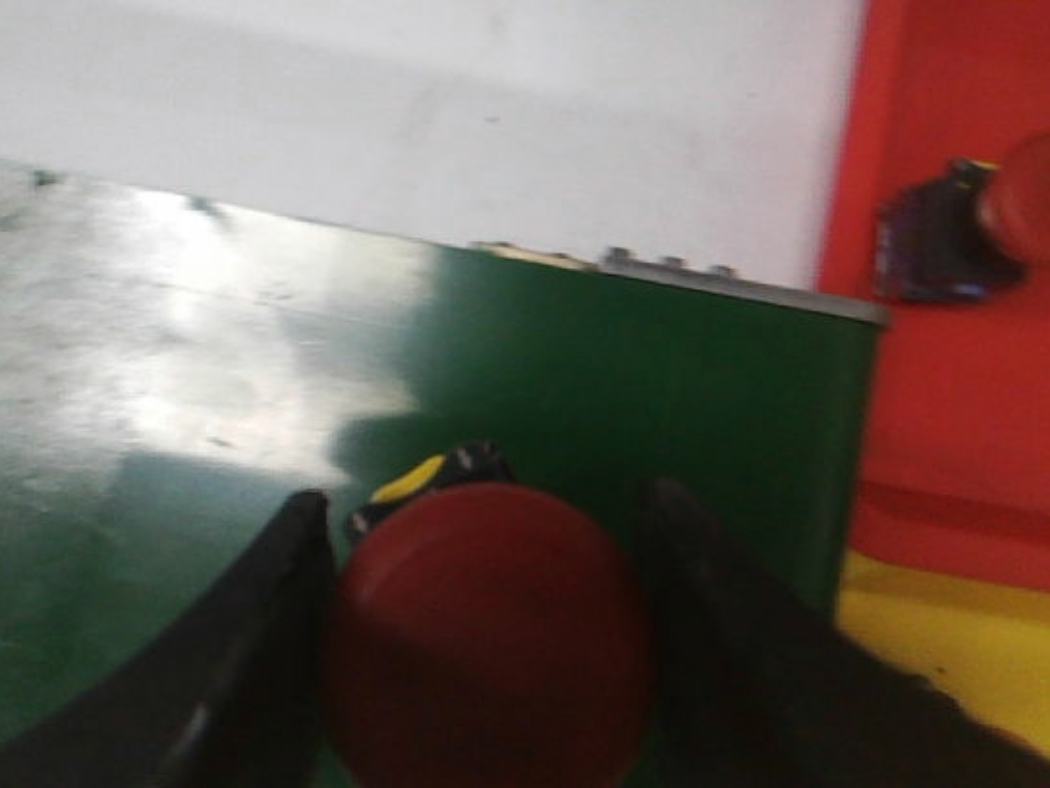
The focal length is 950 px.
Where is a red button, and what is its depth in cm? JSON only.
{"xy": [491, 636], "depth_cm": 9.9}
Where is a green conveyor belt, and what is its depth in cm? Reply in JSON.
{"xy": [116, 441], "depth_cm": 22.6}
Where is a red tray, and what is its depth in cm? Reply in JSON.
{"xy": [987, 383], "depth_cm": 31.4}
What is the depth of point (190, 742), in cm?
6.6
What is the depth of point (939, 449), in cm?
30.8
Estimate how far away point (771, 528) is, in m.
0.234
